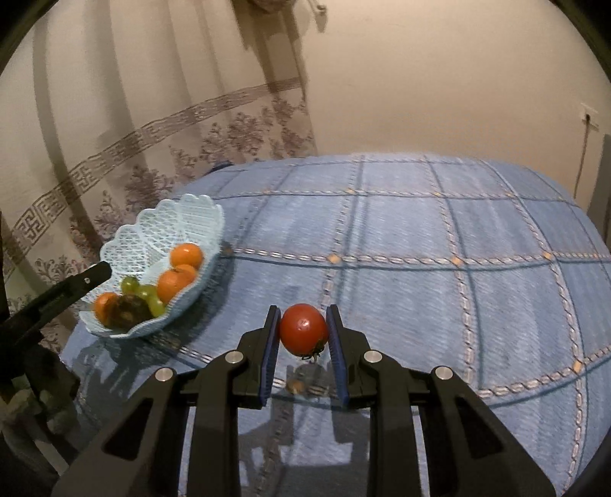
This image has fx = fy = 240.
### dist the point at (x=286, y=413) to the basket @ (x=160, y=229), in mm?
295mm.

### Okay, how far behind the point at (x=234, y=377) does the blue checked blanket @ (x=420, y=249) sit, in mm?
152mm.

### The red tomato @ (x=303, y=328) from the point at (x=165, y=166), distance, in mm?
483mm.

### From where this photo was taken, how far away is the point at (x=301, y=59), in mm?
786mm.

